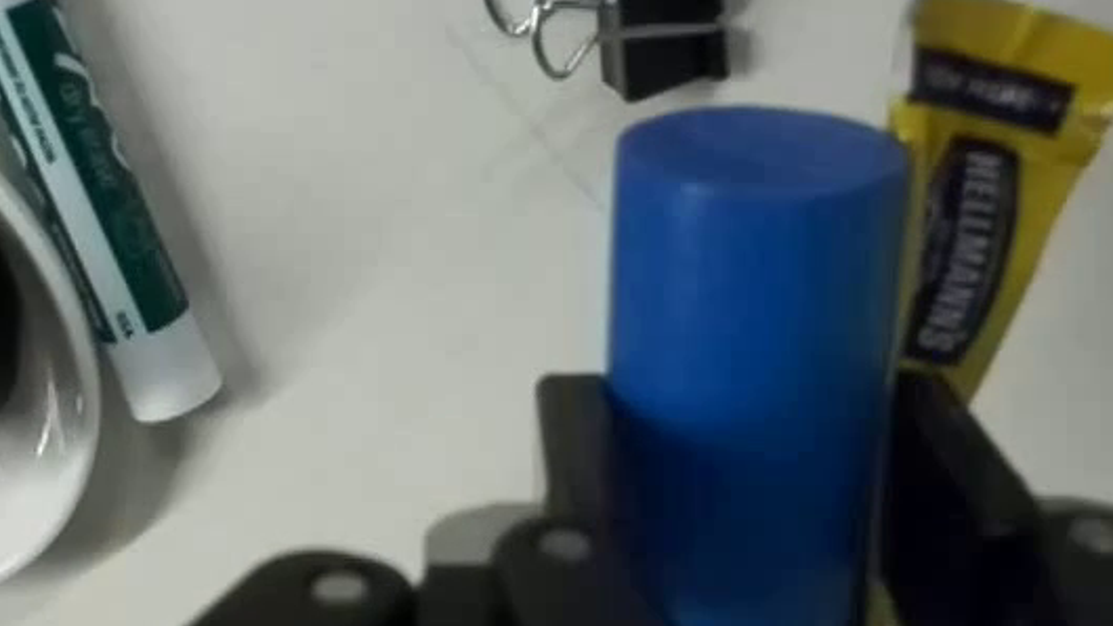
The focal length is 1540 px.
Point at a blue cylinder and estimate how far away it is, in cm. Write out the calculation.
Position in the image: (757, 190)
Edge pixels: (611, 394), (883, 423)
Apparent size = sqrt((883 - 611)**2 + (423 - 394)**2) = 274 px
Physical size ~ 2.7 cm
Distance from the camera = focal length * physical size / apparent size = 1540 * 2.7 / 274 = 15.2 cm
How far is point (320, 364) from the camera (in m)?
0.299
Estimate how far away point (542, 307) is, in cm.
28.5
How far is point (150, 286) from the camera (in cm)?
28.1
